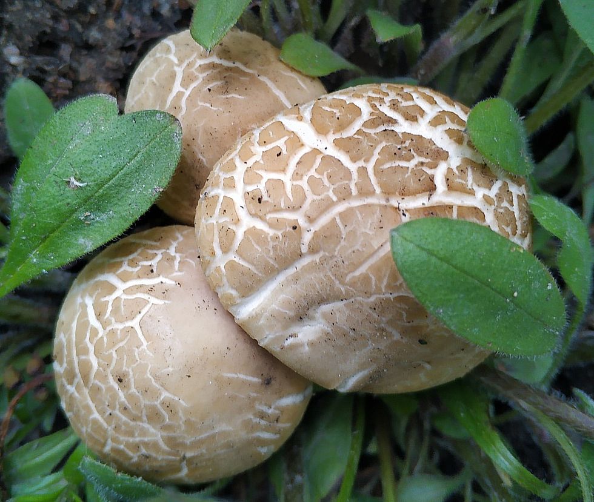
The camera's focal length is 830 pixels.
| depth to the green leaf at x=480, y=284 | 13 cm |
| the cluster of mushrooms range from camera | 14 cm |
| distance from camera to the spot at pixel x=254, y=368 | 15 cm |
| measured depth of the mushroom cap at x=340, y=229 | 14 cm |
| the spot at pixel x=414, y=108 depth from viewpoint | 15 cm |
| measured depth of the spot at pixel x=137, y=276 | 16 cm |
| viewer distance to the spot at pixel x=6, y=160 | 19 cm |
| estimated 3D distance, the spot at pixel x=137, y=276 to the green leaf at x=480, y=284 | 6 cm |
